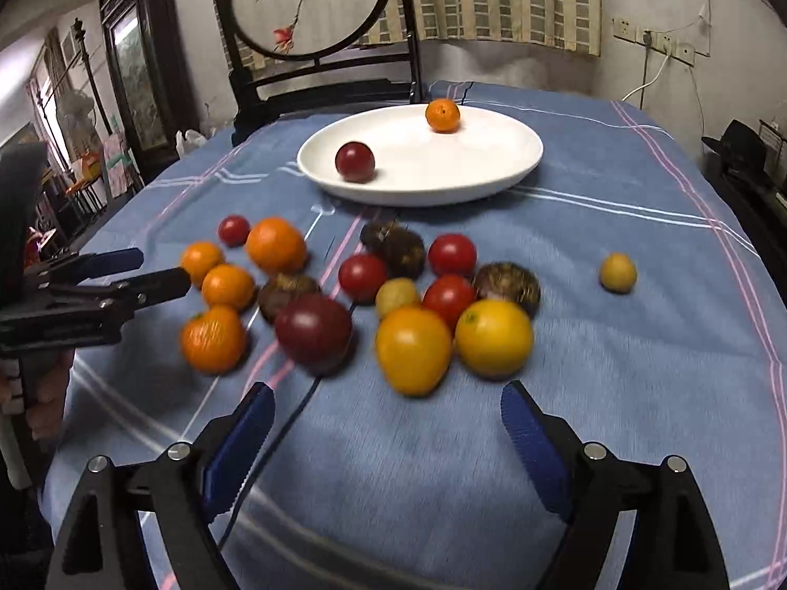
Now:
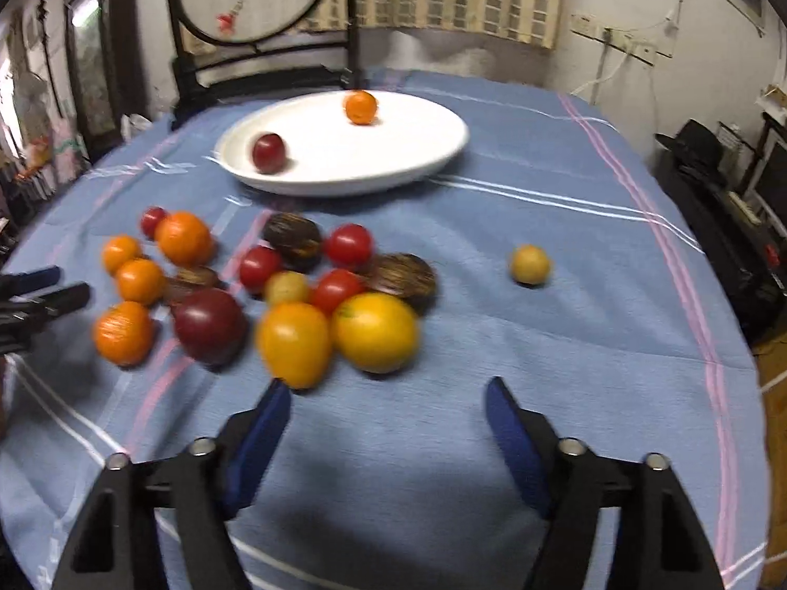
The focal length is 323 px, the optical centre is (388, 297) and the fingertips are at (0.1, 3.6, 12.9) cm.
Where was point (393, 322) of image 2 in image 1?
[514, 326]
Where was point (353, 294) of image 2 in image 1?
[467, 300]
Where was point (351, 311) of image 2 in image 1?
[476, 316]
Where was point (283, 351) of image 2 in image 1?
[402, 357]
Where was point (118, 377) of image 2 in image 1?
[211, 383]
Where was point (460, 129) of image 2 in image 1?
[536, 140]
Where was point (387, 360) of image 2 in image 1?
[505, 364]
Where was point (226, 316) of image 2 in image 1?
[336, 322]
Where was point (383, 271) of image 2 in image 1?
[494, 279]
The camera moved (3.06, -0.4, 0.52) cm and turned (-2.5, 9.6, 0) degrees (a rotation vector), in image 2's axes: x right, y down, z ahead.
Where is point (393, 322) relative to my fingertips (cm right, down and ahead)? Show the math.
In image 1: (514, 326)
Lens distortion: too large to triangulate
Depth by eye: about 13.9 cm
Right of the camera = (x - centre x) * depth / focal length = (393 - 388) * 13.9 / 323 = 0.2 cm
Down from the camera = (y - centre y) * depth / focal length = (322 - 297) * 13.9 / 323 = 1.1 cm
Offset = (right, down, depth) - fingertips = (0.2, 1.1, 13.9) - (0.1, 3.6, 12.9) = (0.1, -2.5, 1.0) cm
Between the fingers? no
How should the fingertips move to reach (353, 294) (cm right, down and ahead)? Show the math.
In image 1: (467, 300)
Lens distortion: small
Without the rotation = (467, 300) rotated by (2.5, -9.6, 0) degrees = (411, 286)
Shift in x = 411 - 353 = 58 px
Pixels from centre = 411 - 388 = 23 px
Depth = (focal length * move right - pixels from centre * move ahead) / shift = (323 * 3.06 - 23 * 0.52) / 58 = (988.38 - 11.96) / 58 = 976.42 / 58 = 16.8 cm
Right of the camera = (x - centre x) * depth / focal length = (353 - 388) * 16.8 / 323 = -1.8 cm
Down from the camera = (y - centre y) * depth / focal length = (294 - 297) * 16.8 / 323 = -0.2 cm
Offset = (right, down, depth) - fingertips = (-1.8, -0.2, 16.8) - (0.1, 3.6, 12.9) = (-1.9, -3.8, 3.9) cm
Between the fingers? no
